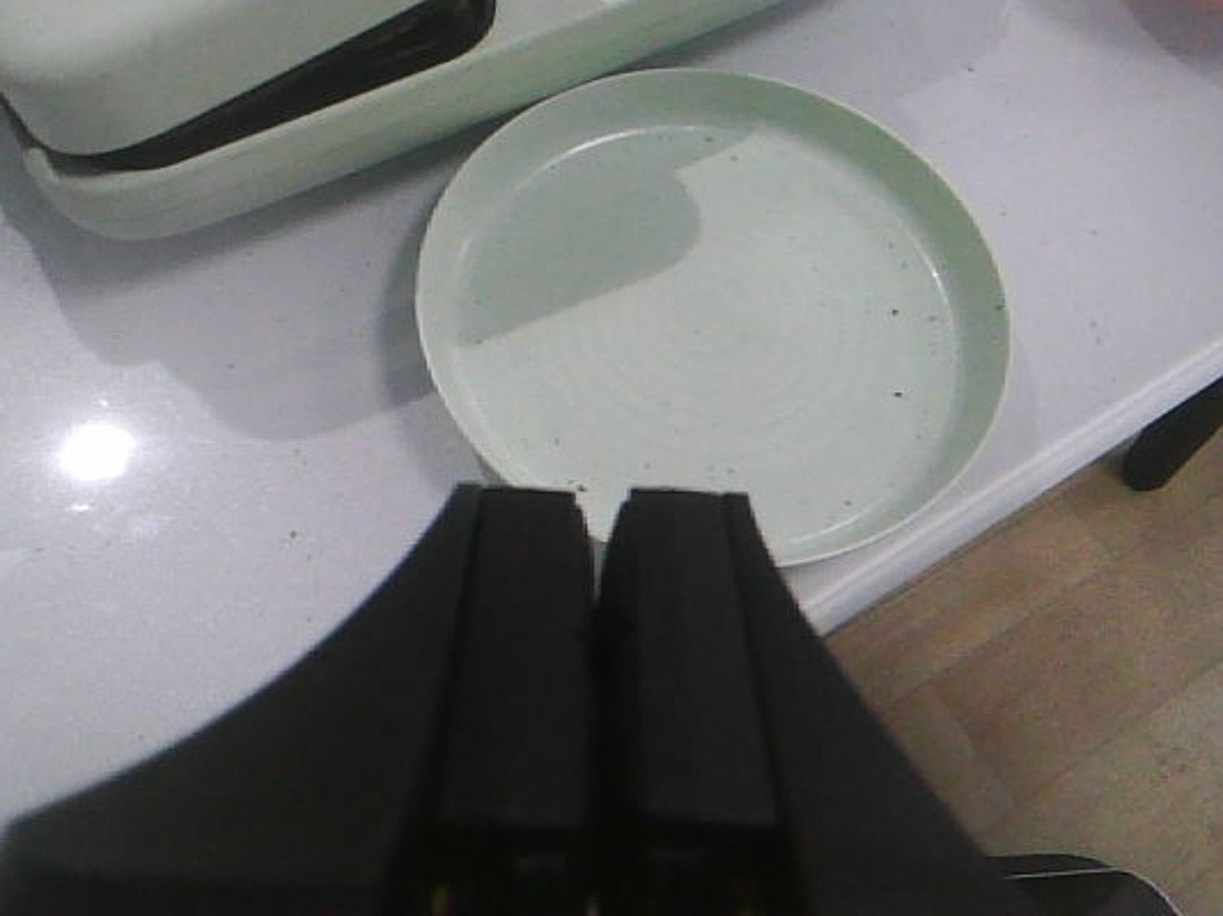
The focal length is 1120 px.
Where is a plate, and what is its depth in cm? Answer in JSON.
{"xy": [696, 278], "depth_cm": 37.1}
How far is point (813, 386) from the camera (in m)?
0.351
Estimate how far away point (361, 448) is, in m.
0.335
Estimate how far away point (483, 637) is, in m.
0.090
